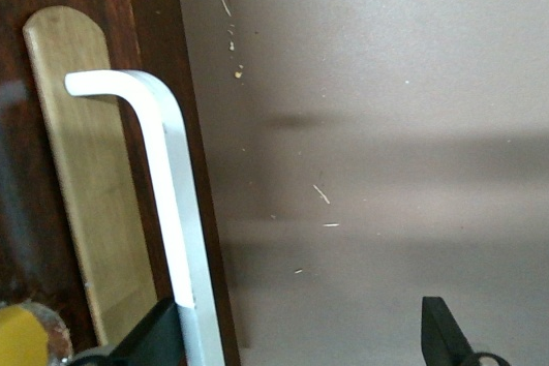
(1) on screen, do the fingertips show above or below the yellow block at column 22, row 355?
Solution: above
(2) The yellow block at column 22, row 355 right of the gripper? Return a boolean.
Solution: false
